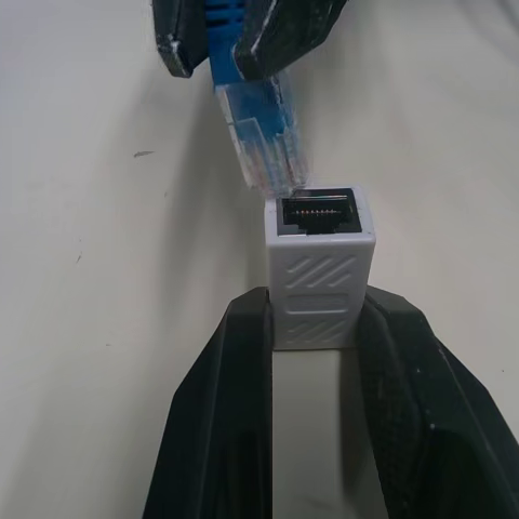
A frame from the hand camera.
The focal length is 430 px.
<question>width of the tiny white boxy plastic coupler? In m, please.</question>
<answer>roughly 0.02 m</answer>
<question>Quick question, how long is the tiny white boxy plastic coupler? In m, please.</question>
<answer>roughly 0.04 m</answer>
